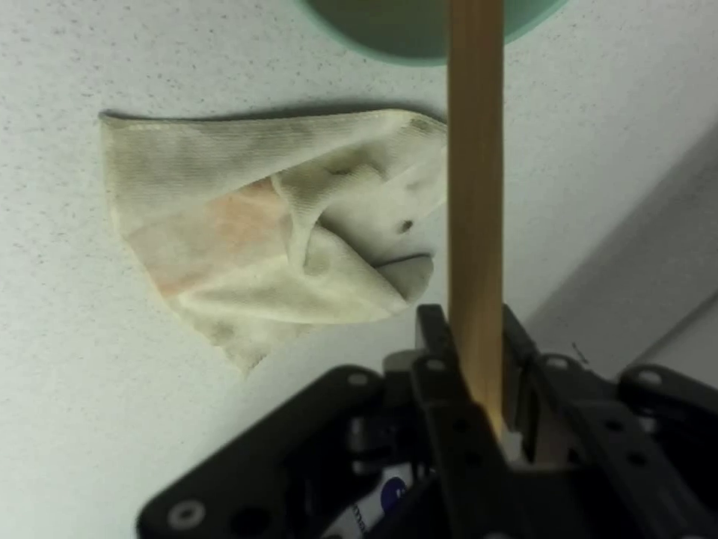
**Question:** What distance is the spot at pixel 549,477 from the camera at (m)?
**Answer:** Around 0.093m.

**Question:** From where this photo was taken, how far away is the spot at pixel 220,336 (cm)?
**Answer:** Around 46.9cm.

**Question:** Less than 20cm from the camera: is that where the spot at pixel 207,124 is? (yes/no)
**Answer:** No.

